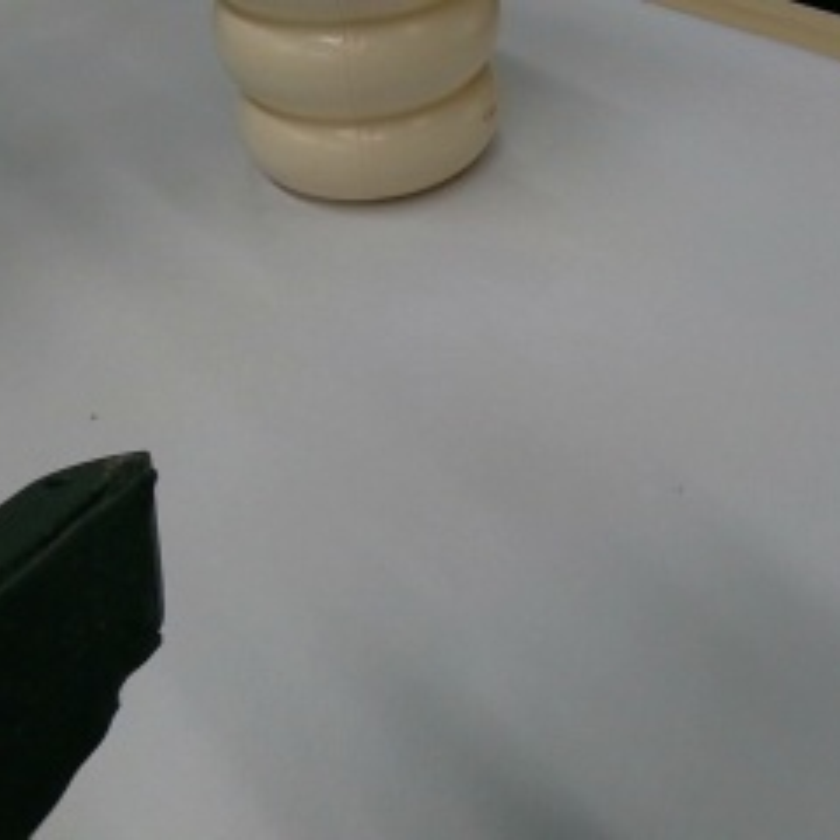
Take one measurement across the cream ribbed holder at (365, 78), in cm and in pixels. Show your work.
True size ≈ 9.0 cm
Opposite edges: (243, 99), (495, 99)
Apparent size = 495 − 243 = 252 px
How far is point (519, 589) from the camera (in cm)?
18.1
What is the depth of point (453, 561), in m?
0.187
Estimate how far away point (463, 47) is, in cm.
25.1
